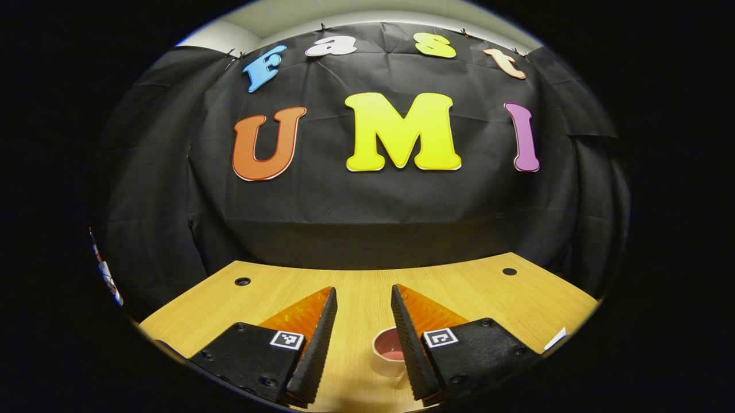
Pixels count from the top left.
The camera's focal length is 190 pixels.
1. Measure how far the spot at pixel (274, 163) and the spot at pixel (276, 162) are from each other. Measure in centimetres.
0.9 centimeters
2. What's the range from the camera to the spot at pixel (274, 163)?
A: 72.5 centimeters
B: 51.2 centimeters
B
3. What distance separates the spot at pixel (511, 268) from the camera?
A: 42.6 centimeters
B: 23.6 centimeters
A
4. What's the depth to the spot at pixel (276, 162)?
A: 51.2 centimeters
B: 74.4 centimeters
A
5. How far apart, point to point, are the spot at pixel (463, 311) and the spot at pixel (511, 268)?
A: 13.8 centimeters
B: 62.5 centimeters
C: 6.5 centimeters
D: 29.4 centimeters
D
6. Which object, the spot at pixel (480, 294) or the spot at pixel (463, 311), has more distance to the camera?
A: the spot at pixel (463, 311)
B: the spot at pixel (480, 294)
B
